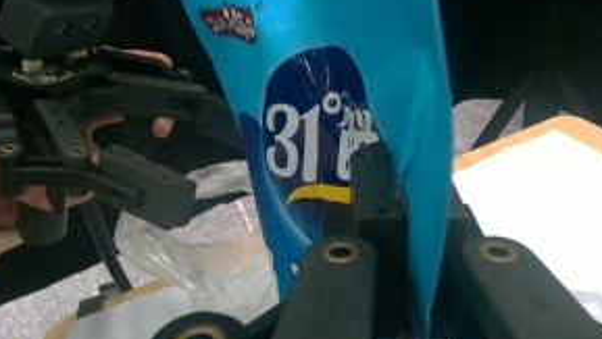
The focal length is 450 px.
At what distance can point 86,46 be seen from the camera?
0.738ft

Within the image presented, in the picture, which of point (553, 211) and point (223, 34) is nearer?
point (223, 34)

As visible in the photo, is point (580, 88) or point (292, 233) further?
point (580, 88)

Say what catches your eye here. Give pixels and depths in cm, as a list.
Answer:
- blue snack pouch [350, 113]: 10.9 cm

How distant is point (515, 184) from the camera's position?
16.06 inches

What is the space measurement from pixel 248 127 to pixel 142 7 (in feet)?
3.090

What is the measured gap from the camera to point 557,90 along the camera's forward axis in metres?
1.324

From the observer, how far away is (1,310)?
1362 mm

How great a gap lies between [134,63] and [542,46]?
1322mm

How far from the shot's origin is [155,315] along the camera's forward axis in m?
0.375

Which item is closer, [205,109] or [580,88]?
[205,109]

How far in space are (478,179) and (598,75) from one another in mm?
1074

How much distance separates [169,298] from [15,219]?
148 millimetres

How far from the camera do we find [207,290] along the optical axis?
38.1cm

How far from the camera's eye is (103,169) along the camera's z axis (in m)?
0.184

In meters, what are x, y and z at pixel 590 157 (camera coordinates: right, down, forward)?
(0.287, -0.012, 0.417)

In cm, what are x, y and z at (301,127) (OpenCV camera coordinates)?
(0.0, -1.2, 12.9)

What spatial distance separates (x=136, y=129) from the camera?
25.5 centimetres
